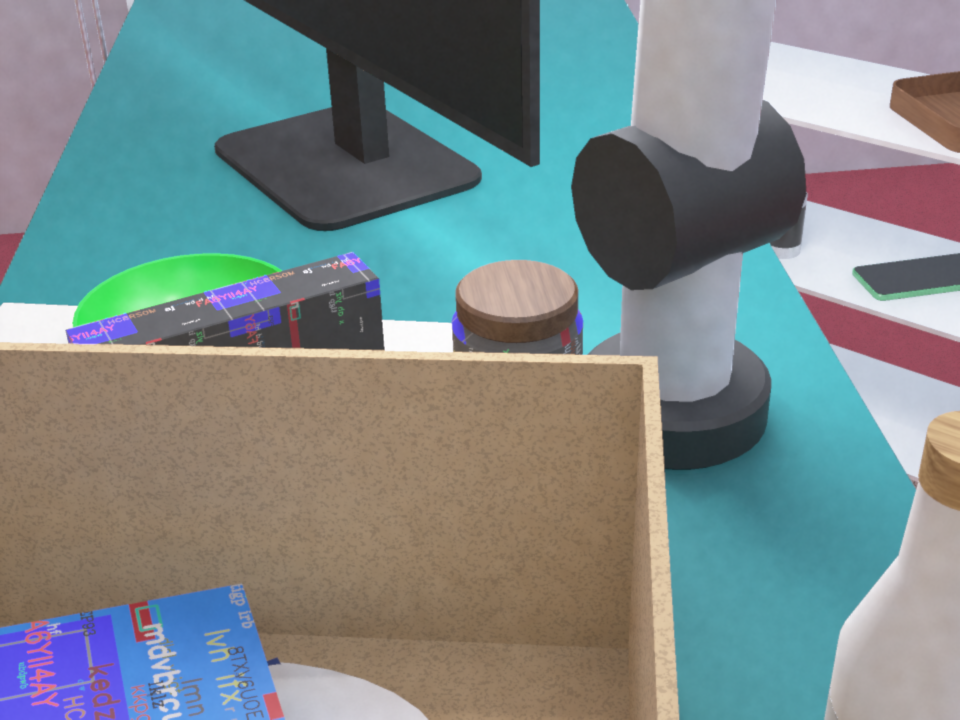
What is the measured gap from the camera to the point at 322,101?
1.259 meters

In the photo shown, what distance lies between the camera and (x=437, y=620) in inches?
24.67

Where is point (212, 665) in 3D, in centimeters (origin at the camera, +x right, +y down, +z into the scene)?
(-11.2, 12.8, 53.2)

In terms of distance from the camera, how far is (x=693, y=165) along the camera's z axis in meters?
0.661

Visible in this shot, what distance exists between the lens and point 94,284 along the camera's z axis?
0.959 m

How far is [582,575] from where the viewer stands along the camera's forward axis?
603mm

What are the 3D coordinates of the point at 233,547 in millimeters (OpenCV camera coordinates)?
(-118, 90, 612)

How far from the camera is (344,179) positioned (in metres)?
1.080

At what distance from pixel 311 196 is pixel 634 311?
0.408 m

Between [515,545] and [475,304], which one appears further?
[475,304]

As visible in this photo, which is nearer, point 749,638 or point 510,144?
point 749,638

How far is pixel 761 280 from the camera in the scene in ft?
3.071

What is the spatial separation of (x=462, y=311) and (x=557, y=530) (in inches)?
4.83

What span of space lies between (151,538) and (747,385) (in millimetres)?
357

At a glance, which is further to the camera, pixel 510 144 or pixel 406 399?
pixel 510 144

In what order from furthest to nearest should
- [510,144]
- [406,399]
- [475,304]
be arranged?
[510,144], [475,304], [406,399]

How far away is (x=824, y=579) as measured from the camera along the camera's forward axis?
0.669m

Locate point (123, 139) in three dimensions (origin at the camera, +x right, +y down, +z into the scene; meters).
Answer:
(-0.334, -0.206, 1.192)

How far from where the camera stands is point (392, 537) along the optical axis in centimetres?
60.0

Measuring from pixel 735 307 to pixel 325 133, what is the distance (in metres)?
0.549

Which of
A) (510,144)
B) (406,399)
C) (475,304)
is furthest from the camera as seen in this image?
(510,144)

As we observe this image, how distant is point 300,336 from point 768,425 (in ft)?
0.955

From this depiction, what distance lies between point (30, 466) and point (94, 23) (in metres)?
2.466
